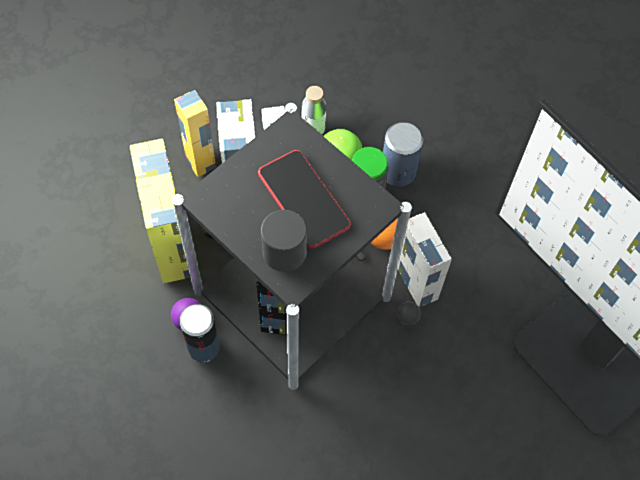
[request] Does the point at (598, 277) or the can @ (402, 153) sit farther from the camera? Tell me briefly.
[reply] The can @ (402, 153).
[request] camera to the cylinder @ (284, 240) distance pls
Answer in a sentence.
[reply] Its depth is about 1.3 m.
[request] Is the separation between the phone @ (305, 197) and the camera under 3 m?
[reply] Yep
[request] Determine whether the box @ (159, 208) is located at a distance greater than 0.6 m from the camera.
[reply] Yep
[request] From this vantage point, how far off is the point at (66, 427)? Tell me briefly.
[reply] 1.6 m or so.
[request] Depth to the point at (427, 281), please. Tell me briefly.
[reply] Roughly 1.6 m.
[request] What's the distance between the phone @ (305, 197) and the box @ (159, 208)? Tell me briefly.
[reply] Close to 0.3 m.
